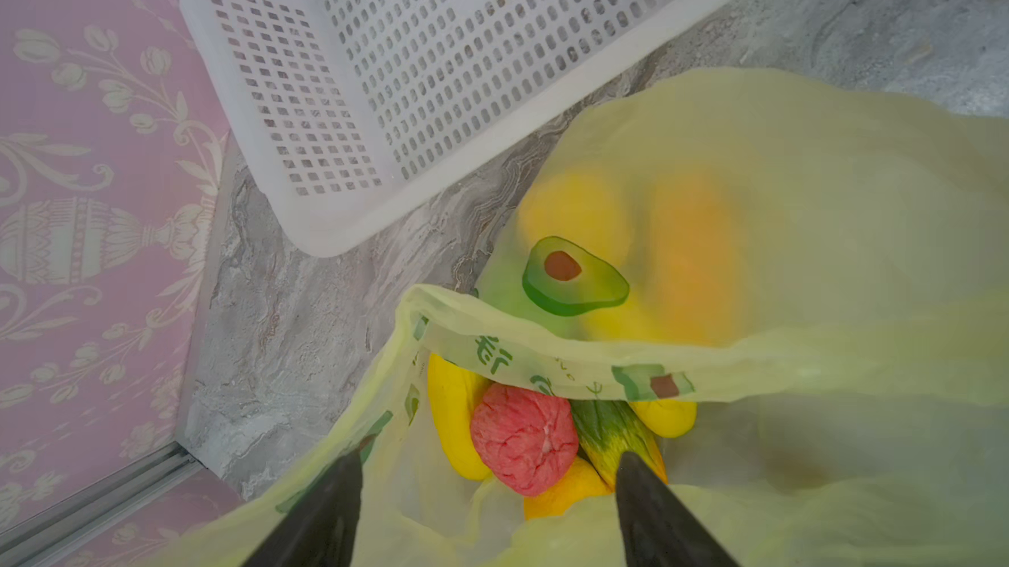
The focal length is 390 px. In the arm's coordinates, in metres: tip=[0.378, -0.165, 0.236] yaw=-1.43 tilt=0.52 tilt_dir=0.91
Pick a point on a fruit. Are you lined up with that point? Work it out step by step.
Fruit: pixel (456, 387)
Spot straight below the gripper: (588, 293)
Error right in the image ~ -0.089 m
Error up in the image ~ -0.062 m
Image right, in the arm's axes = (cos(yaw), sin(yaw)) = (cos(-1.43), sin(-1.43)) = (0.140, -0.990)
Image up, in the arm's axes = (-sin(yaw), cos(yaw)) = (0.990, 0.140)
Move = error right * image right + error up * image up = -0.089 * (0.140, -0.990) + (-0.062) * (0.990, 0.140) = (-0.074, 0.079) m
Goal = tip + move = (0.378, -0.165) + (-0.074, 0.079) = (0.304, -0.086) m
Distance to move = sqrt((-0.074)**2 + 0.079**2) = 0.108 m
Lined up (within 0.02 m)? 0.108 >= 0.02, so no
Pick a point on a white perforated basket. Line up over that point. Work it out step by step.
White perforated basket: pixel (395, 43)
Spot straight below the gripper: (588, 293)
Error right in the image ~ -0.161 m
Error up in the image ~ 0.192 m
Image right, in the arm's axes = (cos(yaw), sin(yaw)) = (cos(-1.43), sin(-1.43)) = (0.140, -0.990)
Image up, in the arm's axes = (-sin(yaw), cos(yaw)) = (0.990, 0.140)
Move = error right * image right + error up * image up = -0.161 * (0.140, -0.990) + 0.192 * (0.990, 0.140) = (0.168, 0.186) m
Goal = tip + move = (0.378, -0.165) + (0.168, 0.186) = (0.546, 0.021) m
Distance to move = sqrt(0.168**2 + 0.186**2) = 0.251 m
Already lined up (within 0.02 m)? 0.251 >= 0.02, so no
